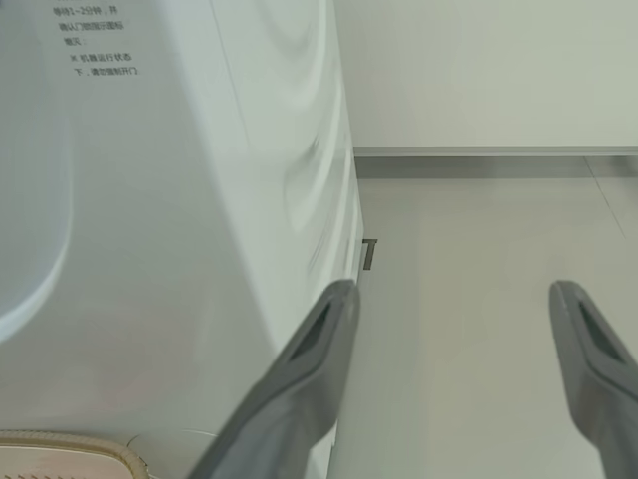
### Order the spot at pixel (498, 148) and the spot at pixel (518, 28) by distance to the camera: which is closest? Answer in a sentence.
Looking at the spot at pixel (498, 148) and the spot at pixel (518, 28), what sits nearer the lens is the spot at pixel (518, 28).

### Please verify whether the lens is less than 1.2m from the spot at pixel (473, 368). Answer yes or no.
Yes.

### The spot at pixel (19, 186) nearer to the lens than the spot at pixel (178, 17)? Answer yes or no.
No.

### Compare the depth of the spot at pixel (89, 232) and the spot at pixel (142, 17); which is closer to the camera? Answer in a sentence.
Looking at the spot at pixel (89, 232) and the spot at pixel (142, 17), what sits nearer the lens is the spot at pixel (142, 17).

